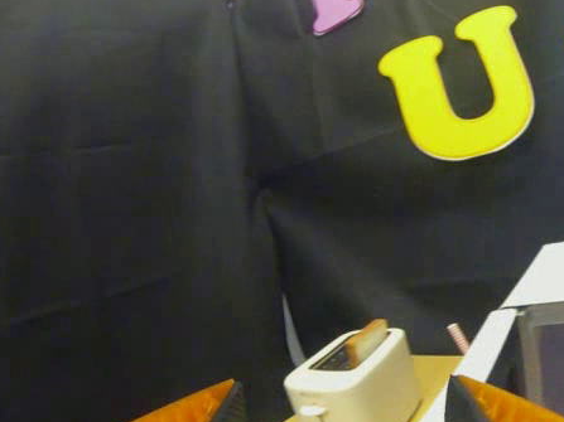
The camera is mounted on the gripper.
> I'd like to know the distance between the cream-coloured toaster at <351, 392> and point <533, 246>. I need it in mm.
445 millimetres or so.
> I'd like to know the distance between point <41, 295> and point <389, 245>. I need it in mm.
728 millimetres or so.
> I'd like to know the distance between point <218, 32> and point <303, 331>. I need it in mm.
987 millimetres or so.
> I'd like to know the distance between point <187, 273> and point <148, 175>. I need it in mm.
263 millimetres or so.
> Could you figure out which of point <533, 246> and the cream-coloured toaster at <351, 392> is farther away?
point <533, 246>
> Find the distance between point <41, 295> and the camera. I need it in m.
Somewhere near 0.687 metres.
